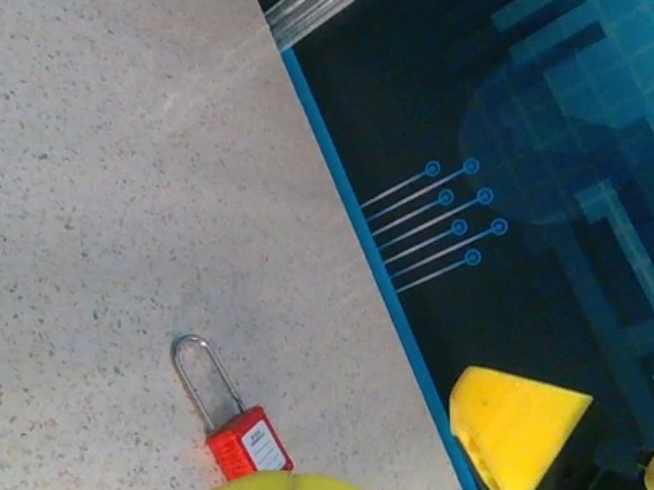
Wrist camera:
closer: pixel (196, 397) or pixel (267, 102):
pixel (196, 397)
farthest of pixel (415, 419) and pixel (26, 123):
pixel (415, 419)
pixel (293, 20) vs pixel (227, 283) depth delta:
13 inches
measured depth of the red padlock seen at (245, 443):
14 inches
